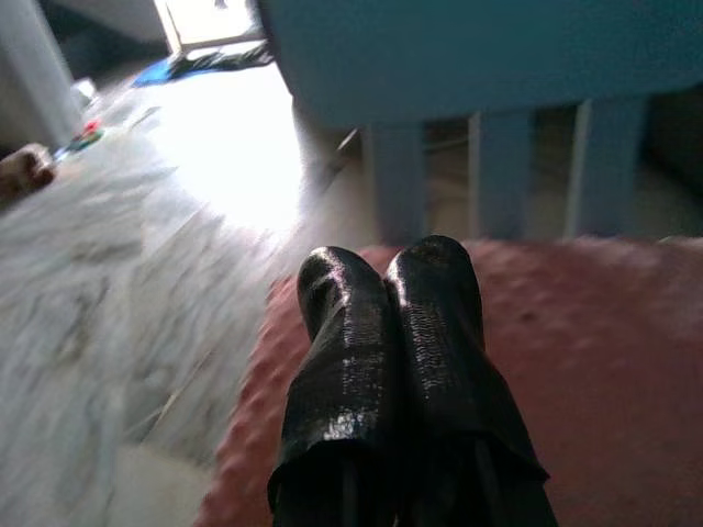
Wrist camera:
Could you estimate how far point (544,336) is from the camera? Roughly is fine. ~288 mm
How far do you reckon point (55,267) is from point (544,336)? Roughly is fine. ~1138 mm
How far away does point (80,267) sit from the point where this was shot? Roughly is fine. ~1047 mm
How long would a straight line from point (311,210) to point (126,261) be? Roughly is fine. ~449 mm
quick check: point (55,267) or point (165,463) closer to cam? point (165,463)
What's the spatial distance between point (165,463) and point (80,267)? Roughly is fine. ~590 mm
